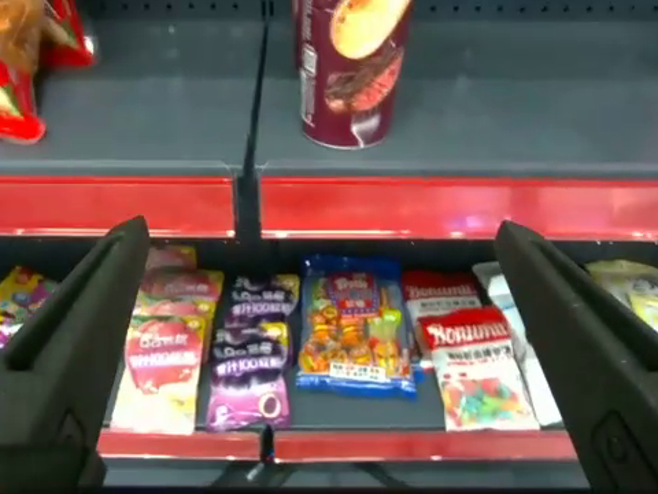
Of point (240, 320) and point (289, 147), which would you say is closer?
point (289, 147)

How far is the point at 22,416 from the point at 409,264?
72.4 cm

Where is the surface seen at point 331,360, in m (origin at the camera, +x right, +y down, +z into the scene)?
(0.003, 0.153, 0.607)

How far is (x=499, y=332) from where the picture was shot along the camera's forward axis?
2.135 feet

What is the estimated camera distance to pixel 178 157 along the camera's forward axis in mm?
289

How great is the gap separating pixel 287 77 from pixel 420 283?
0.444 metres

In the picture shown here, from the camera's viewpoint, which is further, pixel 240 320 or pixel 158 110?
pixel 240 320

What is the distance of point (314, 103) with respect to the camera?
29.7cm

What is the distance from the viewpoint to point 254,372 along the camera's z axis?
1.958ft

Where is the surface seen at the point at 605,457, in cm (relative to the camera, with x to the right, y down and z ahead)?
(5.0, 3.9, 8.6)

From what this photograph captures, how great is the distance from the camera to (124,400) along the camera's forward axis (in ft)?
1.858

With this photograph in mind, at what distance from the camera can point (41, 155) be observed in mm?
286

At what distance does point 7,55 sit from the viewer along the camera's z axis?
0.318 meters

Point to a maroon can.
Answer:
(348, 69)

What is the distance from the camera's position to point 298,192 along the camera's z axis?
0.936 feet

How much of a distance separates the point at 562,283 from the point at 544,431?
602mm

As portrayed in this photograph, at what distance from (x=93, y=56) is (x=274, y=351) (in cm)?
41.7

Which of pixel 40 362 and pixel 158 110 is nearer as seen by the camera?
pixel 40 362
